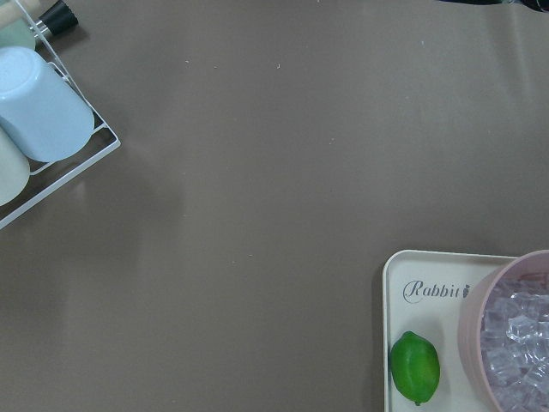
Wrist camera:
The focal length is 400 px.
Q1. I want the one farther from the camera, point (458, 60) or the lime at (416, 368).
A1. point (458, 60)

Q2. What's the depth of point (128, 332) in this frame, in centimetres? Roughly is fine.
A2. 43 cm

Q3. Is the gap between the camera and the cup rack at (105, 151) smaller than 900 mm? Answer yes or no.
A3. yes

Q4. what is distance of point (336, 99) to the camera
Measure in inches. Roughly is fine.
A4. 21 in

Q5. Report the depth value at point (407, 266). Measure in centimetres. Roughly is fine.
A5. 49 cm

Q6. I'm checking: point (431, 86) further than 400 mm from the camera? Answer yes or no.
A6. yes

